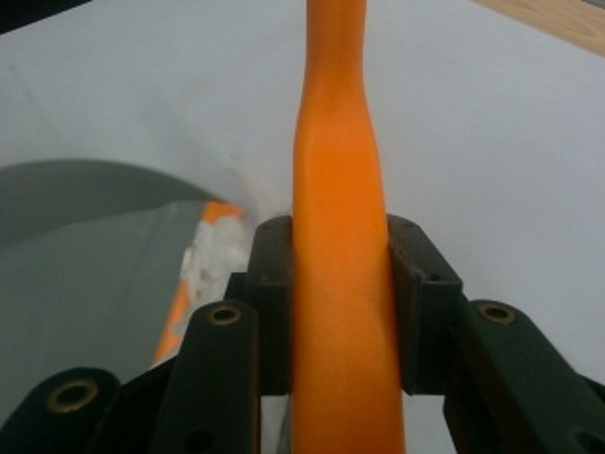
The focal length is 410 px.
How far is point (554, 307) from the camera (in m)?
0.168
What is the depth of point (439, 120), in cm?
23.5
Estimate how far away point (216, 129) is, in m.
0.239
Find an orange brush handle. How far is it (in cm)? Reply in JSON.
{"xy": [346, 392], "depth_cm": 7.8}
